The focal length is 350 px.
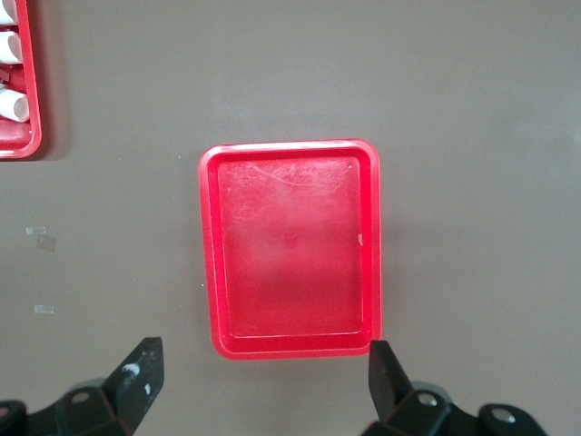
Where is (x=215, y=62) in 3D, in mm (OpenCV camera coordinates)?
(-116, -236, 524)

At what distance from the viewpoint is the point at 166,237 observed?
560 mm

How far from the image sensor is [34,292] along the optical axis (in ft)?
1.883

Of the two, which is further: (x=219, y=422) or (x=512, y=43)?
(x=219, y=422)

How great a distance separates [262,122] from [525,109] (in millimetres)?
399

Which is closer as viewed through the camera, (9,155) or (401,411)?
(401,411)

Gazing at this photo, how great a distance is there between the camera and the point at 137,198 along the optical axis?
55.2cm

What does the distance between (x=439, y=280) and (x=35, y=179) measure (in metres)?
0.663

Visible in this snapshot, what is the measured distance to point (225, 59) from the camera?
0.524 metres

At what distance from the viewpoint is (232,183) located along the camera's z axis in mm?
546

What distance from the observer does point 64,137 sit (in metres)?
0.541

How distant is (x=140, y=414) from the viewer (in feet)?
0.411

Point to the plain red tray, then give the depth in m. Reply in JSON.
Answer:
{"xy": [211, 255], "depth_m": 0.540}

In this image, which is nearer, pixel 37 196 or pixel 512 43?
pixel 512 43

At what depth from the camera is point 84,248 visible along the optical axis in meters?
0.563

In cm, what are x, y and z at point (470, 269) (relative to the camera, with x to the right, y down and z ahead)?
(28.6, 8.0, 56.1)

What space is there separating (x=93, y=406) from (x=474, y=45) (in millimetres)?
614

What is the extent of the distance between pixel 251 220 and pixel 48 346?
16.07 inches
